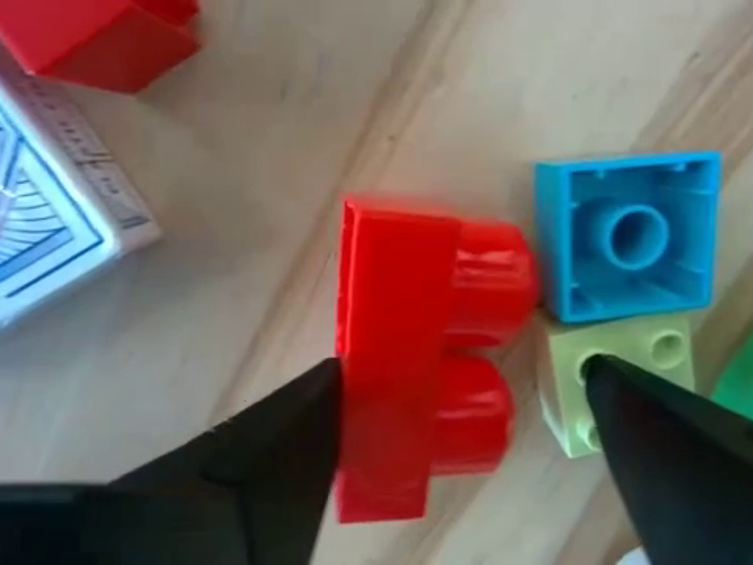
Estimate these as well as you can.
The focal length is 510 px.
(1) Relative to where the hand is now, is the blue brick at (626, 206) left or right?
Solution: right
